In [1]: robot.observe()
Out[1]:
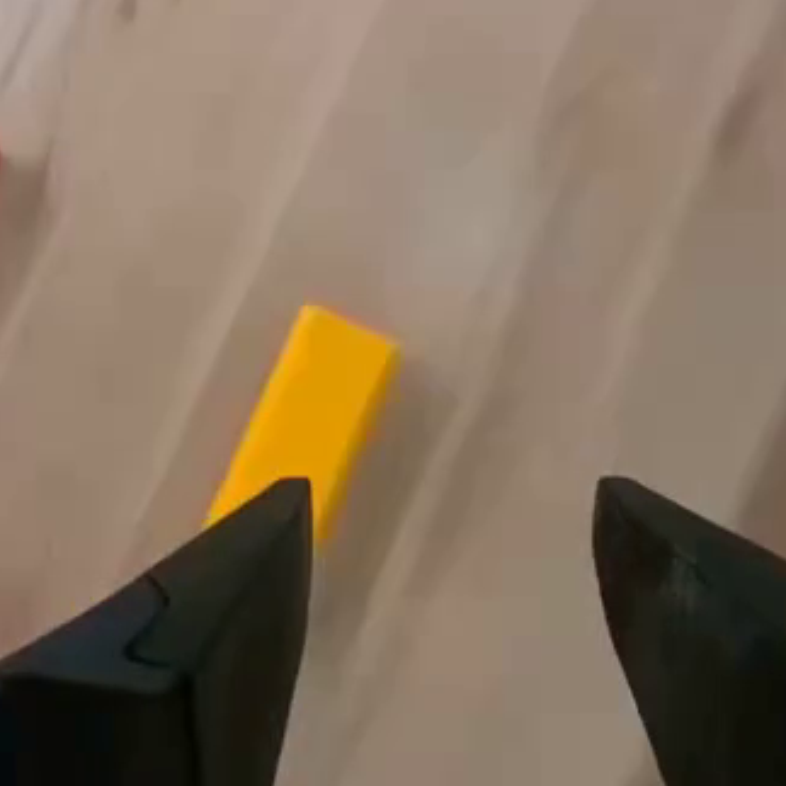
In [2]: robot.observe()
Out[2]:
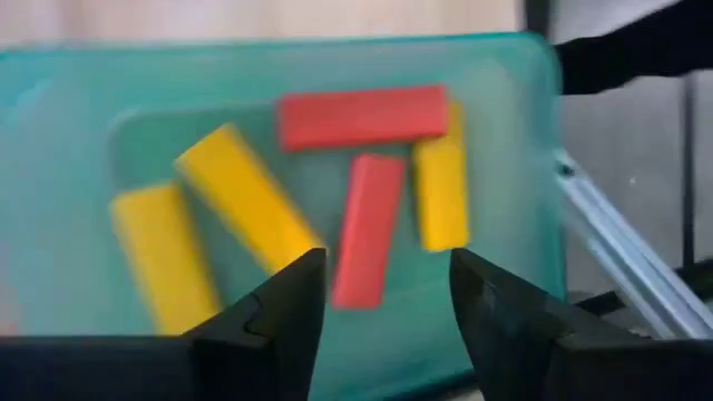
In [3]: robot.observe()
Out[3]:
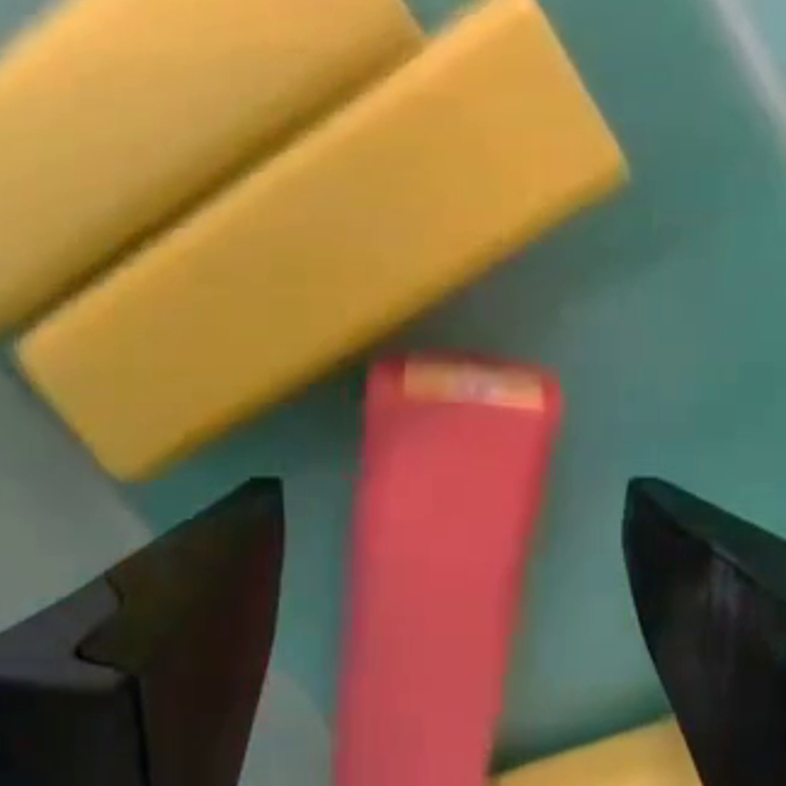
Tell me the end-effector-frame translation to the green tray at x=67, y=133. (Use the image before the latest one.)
Left by 0.135 m, up by 0.032 m and forward by 0.057 m
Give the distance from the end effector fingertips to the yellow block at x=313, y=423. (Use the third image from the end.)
0.064 m
